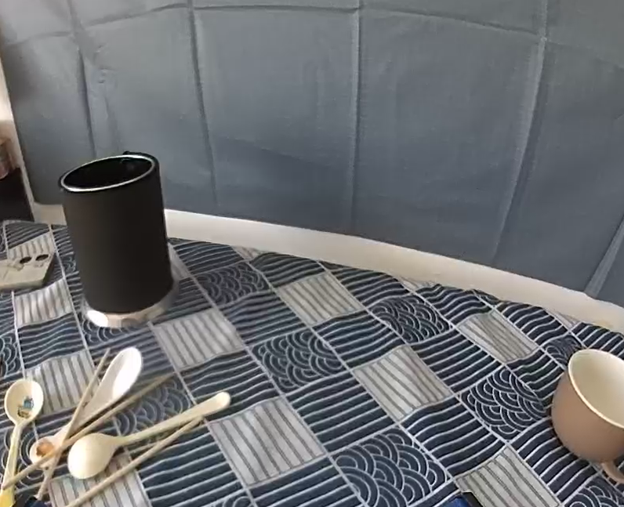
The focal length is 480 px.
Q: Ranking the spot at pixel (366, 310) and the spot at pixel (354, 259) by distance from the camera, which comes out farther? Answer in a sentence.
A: Depth comparison of the spot at pixel (366, 310) and the spot at pixel (354, 259): the farther is the spot at pixel (354, 259).
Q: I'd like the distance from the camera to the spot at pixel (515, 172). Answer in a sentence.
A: The spot at pixel (515, 172) is at a depth of 54.4 centimetres.
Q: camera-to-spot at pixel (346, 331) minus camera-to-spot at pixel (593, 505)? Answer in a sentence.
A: From the viewpoint, the spot at pixel (346, 331) is farther than the spot at pixel (593, 505) by approximately 18.2 centimetres.
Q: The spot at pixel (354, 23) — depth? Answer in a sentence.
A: Seen from the camera, the spot at pixel (354, 23) lies at a depth of 51.4 centimetres.
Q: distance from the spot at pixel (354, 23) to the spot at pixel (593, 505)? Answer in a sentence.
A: Between the spot at pixel (354, 23) and the spot at pixel (593, 505), the distance is 53.6 centimetres.
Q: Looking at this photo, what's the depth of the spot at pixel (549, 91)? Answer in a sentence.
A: The spot at pixel (549, 91) lies at roughly 48.6 centimetres from the camera.
